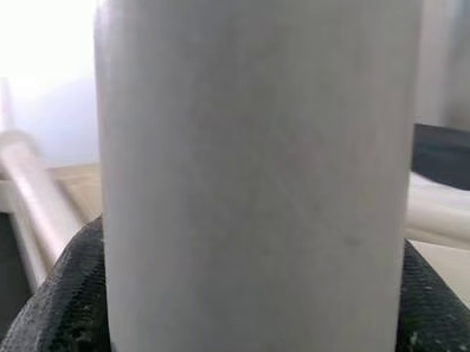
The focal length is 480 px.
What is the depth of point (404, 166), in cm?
5.9
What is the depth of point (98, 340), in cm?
6.0
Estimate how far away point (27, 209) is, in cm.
36.5
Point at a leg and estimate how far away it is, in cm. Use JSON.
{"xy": [256, 125], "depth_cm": 5.3}
